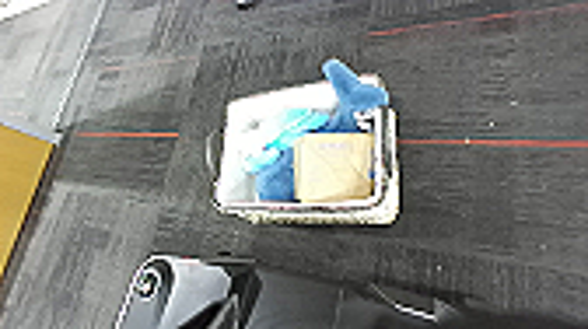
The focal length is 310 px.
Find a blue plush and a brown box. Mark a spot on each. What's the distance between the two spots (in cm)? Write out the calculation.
Blue plush: at (358, 96), depth: about 61.6 cm
Brown box: at (334, 155), depth: about 62.0 cm
Offset in the image plane: about 12.9 cm
Depth offset = 62.0 - 61.6 = 0.4 cm
Distance = sqrt(offset in the image plane^2 + depth offset^2) = sqrt(12.9^2 + 0.4^2) = 12.9 cm
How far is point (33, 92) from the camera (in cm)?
169.5
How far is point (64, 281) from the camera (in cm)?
110.6
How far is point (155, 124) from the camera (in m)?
1.160
